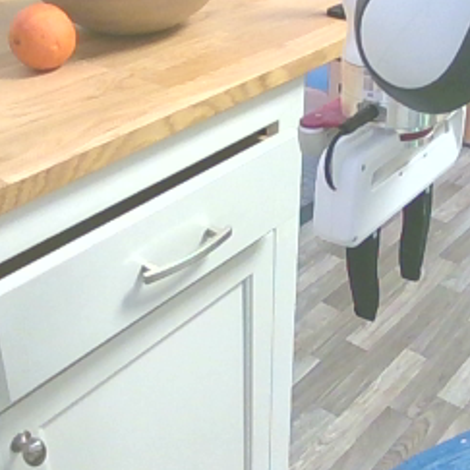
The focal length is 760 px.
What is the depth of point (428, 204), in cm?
68.1
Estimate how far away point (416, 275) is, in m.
0.70
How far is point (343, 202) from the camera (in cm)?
55.7
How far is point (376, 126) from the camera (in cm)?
58.0
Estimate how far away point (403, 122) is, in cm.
57.2
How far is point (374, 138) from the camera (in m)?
0.57
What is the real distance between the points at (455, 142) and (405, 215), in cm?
7.9
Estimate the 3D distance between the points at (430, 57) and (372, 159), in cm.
14.7
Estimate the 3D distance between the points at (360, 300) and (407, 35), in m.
0.29
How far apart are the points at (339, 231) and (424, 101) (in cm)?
14.5
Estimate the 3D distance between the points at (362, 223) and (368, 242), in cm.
4.1
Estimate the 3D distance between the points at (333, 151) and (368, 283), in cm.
14.6
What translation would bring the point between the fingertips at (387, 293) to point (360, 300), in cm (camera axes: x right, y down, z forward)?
-3.0, 0.3, -3.0
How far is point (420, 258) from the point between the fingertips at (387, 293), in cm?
4.6
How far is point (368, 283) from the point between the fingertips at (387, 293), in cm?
5.8
